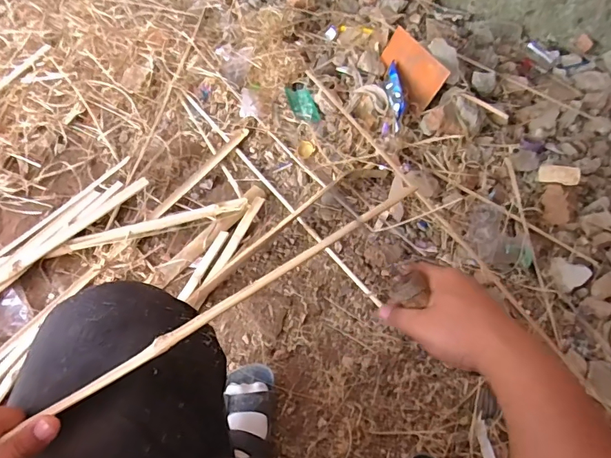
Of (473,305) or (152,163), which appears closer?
(473,305)

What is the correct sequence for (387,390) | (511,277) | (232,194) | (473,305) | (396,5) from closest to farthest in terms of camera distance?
(473,305) < (387,390) < (511,277) < (232,194) < (396,5)

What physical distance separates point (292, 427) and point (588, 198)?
78.8 centimetres

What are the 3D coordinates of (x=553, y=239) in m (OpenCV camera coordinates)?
(0.514, 0.022, 0.889)

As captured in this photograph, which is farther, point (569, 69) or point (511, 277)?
point (569, 69)

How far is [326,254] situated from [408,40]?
590mm

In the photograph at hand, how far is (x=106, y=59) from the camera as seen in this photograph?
1098 mm

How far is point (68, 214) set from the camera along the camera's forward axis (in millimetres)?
910

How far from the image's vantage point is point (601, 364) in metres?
0.791

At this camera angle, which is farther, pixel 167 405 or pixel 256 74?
pixel 256 74

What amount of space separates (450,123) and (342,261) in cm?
40.8

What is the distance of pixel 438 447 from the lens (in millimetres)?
705

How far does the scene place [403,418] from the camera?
74.7 cm

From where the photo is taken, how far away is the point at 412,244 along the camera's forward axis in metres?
0.904

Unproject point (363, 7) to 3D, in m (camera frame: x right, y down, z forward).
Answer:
(0.172, -0.656, 1.270)

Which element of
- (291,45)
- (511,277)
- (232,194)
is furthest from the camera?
(291,45)

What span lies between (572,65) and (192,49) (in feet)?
3.381

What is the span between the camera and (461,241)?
87.4 centimetres

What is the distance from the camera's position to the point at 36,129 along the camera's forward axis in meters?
1.018

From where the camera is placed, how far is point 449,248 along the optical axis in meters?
0.901

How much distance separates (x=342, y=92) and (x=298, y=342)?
60.5cm

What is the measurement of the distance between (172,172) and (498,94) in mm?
834

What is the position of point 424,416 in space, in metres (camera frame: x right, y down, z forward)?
(0.207, 0.327, 0.746)
